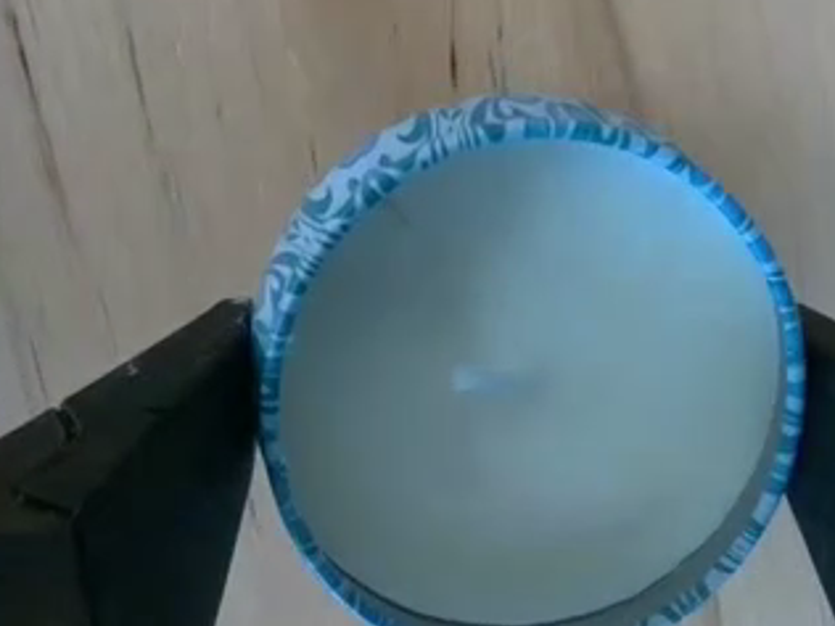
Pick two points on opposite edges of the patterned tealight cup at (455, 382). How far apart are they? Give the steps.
Physical span ≈ 5.9 cm
Endpoints: (260, 382), (801, 382)
Span in the image = 801 − 260 = 541 px
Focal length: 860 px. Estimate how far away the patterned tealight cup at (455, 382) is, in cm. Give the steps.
Distance = focal length × physical span / span in the image = 860 × 5.9 / 541 = 9.4 cm
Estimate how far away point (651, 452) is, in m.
0.099
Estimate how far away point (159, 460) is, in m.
0.074
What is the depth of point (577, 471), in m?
0.100
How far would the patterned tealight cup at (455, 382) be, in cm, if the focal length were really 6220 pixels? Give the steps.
Distance = focal length × physical span / span in the image = 6220 × 5.9 / 541 = 67.8 cm
